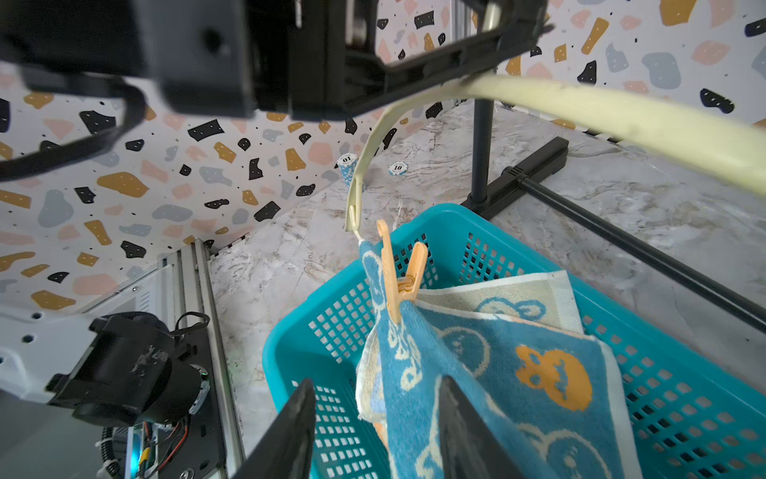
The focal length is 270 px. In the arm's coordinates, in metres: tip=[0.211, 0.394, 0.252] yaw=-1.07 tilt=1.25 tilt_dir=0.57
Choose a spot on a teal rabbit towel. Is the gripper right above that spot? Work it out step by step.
Teal rabbit towel: pixel (477, 360)
Going straight down, the gripper lands at: (412, 443)
Offset right in the picture ≈ 0.052 m
Offset up in the picture ≈ 0.055 m
Picture right, in the arm's axes = (cos(yaw), sin(yaw)) = (cos(-1.07), sin(-1.07)) = (0.480, -0.877)
Picture up, in the arm's axes = (-sin(yaw), cos(yaw)) = (0.877, 0.480)
Move = offset right × picture right + offset up × picture up = 0.052 × (0.480, -0.877) + 0.055 × (0.877, 0.480) = (0.073, -0.019) m
New position = tip + move = (0.211, 0.394) + (0.073, -0.019) = (0.284, 0.375) m
Length of the move = √(0.073² + (-0.019)²) = 0.075 m
Lined up (within 0.02 m)? 0.075 ≥ 0.02, so no
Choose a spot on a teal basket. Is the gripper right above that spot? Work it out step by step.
Teal basket: pixel (327, 331)
Going straight down, the gripper lands at: (412, 443)
Offset right in the picture ≈ -0.095 m
Offset up in the picture ≈ 0.110 m
Picture right, in the arm's axes = (cos(yaw), sin(yaw)) = (cos(-1.07), sin(-1.07)) = (0.480, -0.877)
Picture up, in the arm's axes = (-sin(yaw), cos(yaw)) = (0.877, 0.480)
Move = offset right × picture right + offset up × picture up = -0.095 × (0.480, -0.877) + 0.110 × (0.877, 0.480) = (0.051, 0.136) m
New position = tip + move = (0.211, 0.394) + (0.051, 0.136) = (0.262, 0.530) m
Length of the move = √(0.051² + 0.136²) = 0.145 m
Lined up (within 0.02 m)? 0.145 ≥ 0.02, so no
